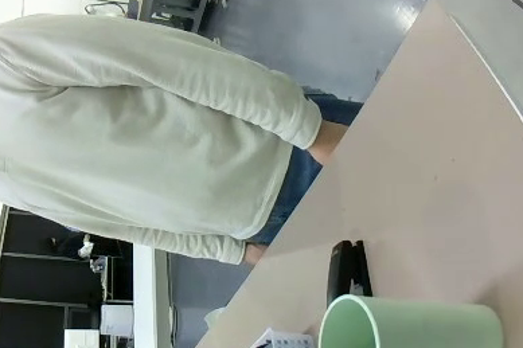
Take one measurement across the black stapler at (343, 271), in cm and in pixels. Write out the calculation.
Physical size ≈ 5.1 cm
Endpoints: (328, 274), (367, 267)
Size in the image = sqrt((367 - 328)^2 + (274 - 267)^2) = 40 px
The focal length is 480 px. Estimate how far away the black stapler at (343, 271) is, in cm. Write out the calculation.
Depth = focal length * physical size / size in the image = 480 * 5.1 / 40 = 61.2 cm
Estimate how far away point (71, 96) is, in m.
0.78
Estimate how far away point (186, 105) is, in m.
0.81
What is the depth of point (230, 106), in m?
0.79
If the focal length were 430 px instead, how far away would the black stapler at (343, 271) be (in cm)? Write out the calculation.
Depth = focal length * physical size / size in the image = 430 * 5.1 / 40 = 54.8 cm
